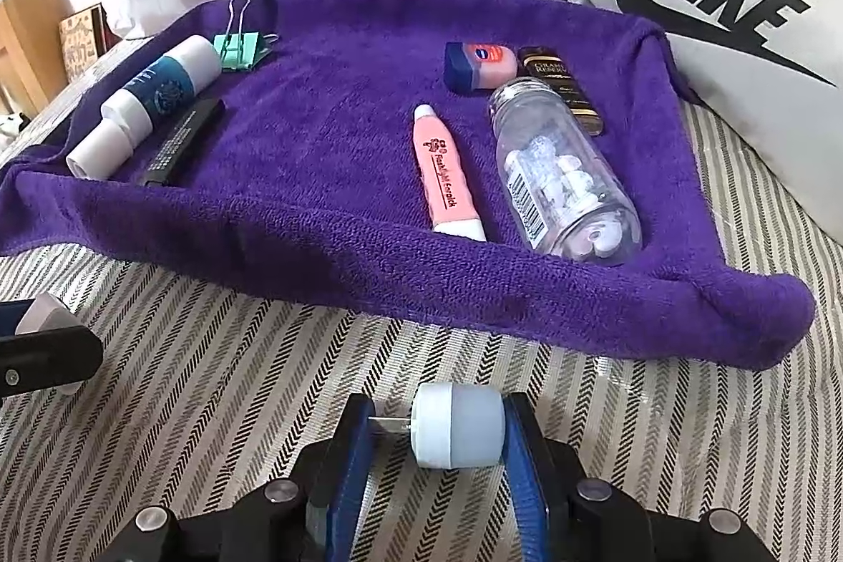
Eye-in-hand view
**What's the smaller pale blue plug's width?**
Approximately 0.9 inches.

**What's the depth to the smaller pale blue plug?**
The smaller pale blue plug sits about 4.1 inches away.

